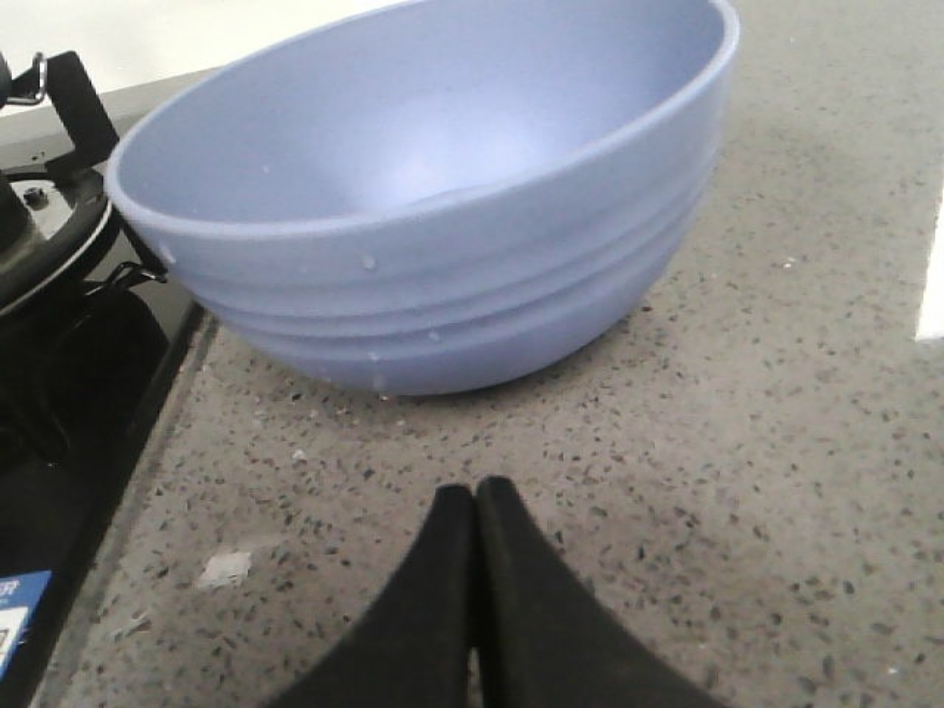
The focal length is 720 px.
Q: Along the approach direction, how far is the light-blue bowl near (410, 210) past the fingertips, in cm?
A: 2.0 centimetres
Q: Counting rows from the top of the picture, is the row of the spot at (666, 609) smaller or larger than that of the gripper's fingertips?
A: Larger
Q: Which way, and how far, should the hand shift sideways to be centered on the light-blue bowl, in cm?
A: Left by 1.1 centimetres
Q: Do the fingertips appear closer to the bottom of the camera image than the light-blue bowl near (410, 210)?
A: Yes
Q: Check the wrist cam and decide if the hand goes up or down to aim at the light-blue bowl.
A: Up
